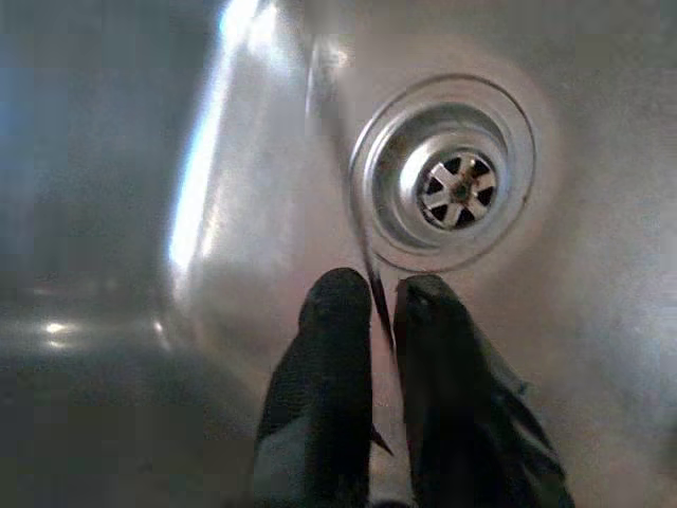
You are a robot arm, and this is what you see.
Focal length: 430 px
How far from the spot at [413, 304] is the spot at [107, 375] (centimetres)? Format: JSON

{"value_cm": 22.7}

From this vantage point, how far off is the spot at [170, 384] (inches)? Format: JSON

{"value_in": 10.0}

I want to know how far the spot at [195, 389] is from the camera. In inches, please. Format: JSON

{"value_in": 10.0}

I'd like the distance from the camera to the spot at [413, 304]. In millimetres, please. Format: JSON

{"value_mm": 84}

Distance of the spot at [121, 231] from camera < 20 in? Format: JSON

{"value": true}

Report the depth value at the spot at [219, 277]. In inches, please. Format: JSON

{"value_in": 11.2}

